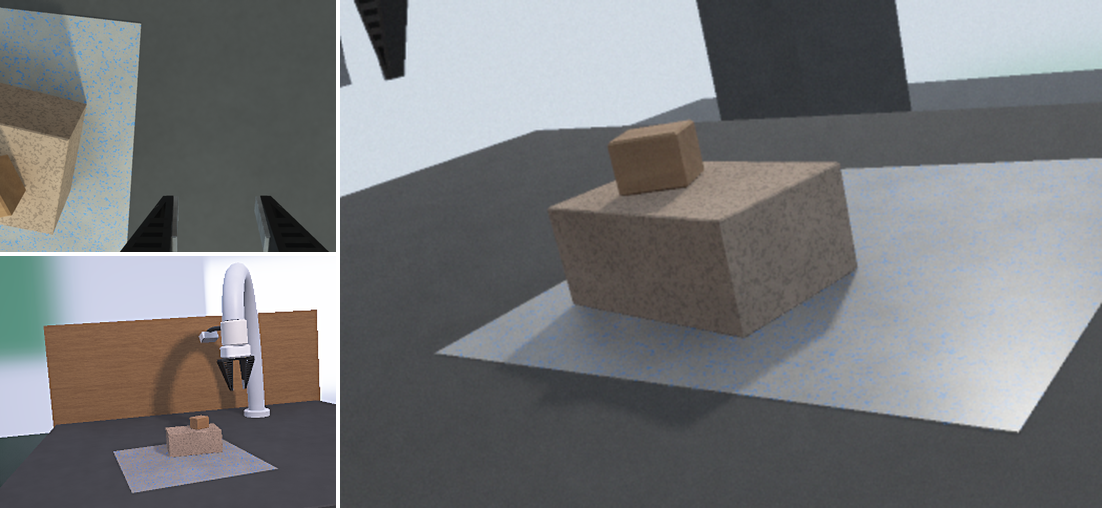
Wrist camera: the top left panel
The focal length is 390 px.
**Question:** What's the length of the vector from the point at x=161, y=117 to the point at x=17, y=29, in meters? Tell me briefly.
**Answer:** approx 0.120 metres

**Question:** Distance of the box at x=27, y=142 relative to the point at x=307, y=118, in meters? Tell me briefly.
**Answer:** Around 0.205 metres, point to point.

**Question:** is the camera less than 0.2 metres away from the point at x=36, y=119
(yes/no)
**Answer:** No.

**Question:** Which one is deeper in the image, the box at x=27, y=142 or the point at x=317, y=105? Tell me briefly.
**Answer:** the point at x=317, y=105

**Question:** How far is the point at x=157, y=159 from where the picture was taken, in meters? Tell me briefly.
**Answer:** Around 0.324 metres.

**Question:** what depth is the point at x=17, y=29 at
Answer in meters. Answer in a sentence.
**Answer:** I'd say 0.276 metres.

